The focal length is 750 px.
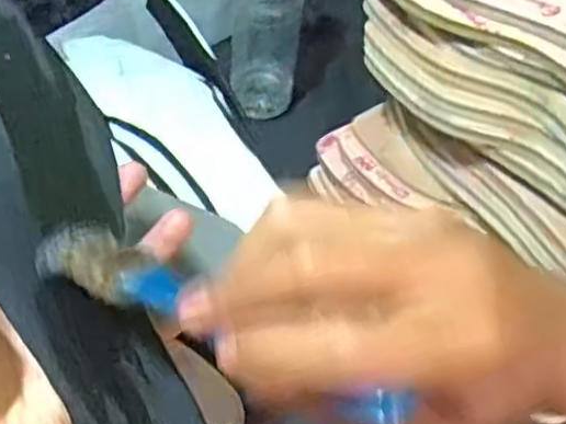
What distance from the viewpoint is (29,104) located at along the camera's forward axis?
0.305 meters

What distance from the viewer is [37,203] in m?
0.297

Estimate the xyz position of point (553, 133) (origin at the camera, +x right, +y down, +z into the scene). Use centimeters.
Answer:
(14.5, -4.1, 43.7)

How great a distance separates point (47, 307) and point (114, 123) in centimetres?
31.9

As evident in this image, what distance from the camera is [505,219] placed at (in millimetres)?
491

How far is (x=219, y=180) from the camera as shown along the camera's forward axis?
552 mm

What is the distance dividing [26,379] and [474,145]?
311 mm

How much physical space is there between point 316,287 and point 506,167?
299 millimetres

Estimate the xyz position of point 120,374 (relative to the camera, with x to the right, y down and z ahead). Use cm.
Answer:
(-6.9, 6.9, 30.5)

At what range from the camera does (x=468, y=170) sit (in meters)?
0.501

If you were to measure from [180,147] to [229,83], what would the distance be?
13.6 centimetres

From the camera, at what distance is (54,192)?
303 mm

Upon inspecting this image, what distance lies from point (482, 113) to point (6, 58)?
0.281 meters

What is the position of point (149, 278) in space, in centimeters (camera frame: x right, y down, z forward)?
(-4.9, 2.4, 26.4)

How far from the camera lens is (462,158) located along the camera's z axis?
505mm

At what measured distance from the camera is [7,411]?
27.1cm

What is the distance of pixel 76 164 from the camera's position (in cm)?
31.3
